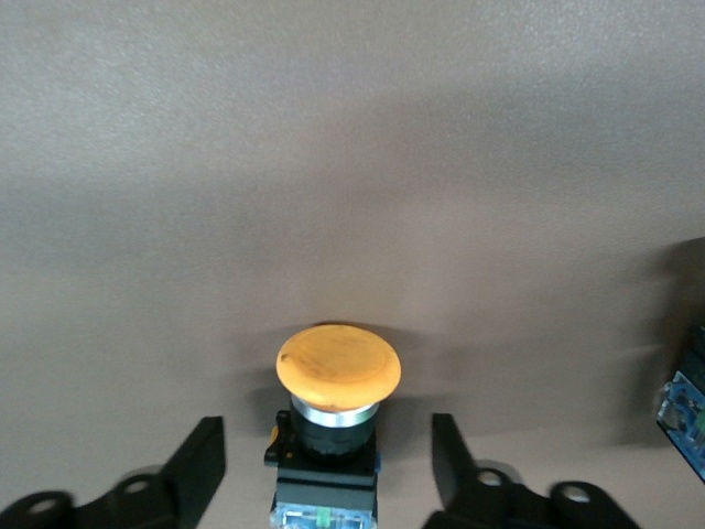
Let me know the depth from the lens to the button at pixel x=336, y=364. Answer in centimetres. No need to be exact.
About 13 centimetres
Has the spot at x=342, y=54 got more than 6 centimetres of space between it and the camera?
Yes
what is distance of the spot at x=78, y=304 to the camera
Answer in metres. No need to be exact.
About 0.15 metres
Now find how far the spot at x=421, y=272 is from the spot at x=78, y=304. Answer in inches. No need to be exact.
About 5 inches
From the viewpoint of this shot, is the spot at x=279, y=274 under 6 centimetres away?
No
